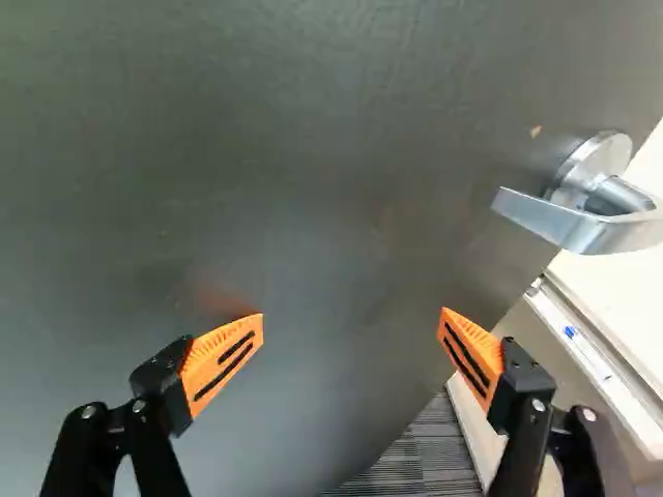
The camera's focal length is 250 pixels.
Is the point at (547, 443) at less than 2 inches from the camera? -> No
Please tell me the depth of the point at (456, 462) as seen from the camera. A rough figure will do. -> 34 inches
Quick one: depth of the point at (144, 416)? A rough figure will do. -> 4 inches
Which is further into the scene, the point at (224, 360) or the point at (179, 377)? -> The point at (224, 360)
